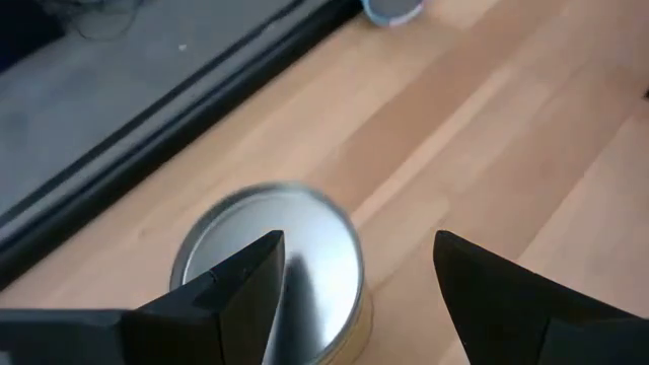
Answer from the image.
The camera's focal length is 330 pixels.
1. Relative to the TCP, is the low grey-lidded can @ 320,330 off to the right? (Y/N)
N
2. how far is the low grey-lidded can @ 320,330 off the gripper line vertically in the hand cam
down: 0.8 inches
